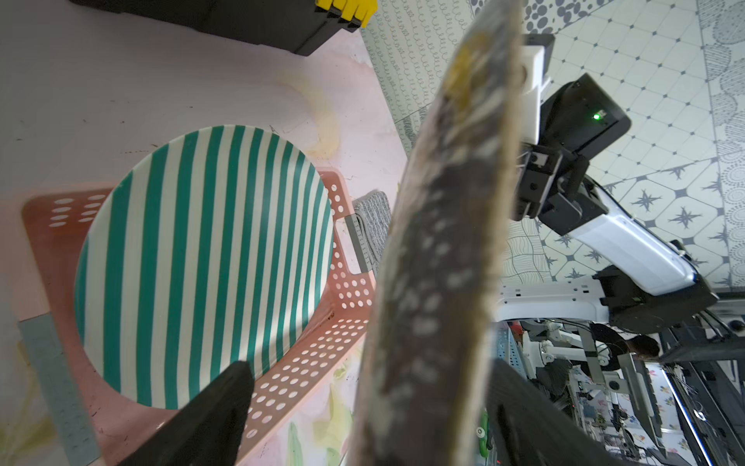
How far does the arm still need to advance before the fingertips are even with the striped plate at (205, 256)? 126 mm
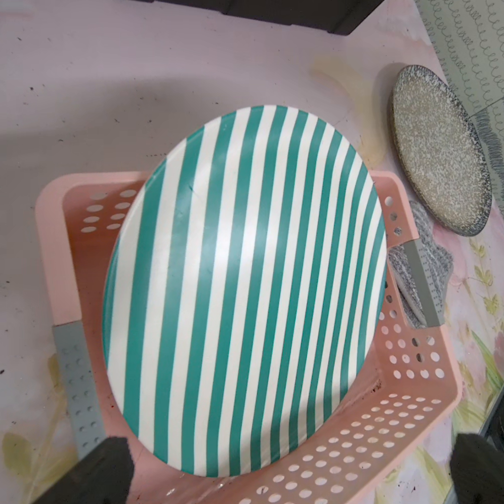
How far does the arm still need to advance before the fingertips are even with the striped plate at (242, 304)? 130 mm
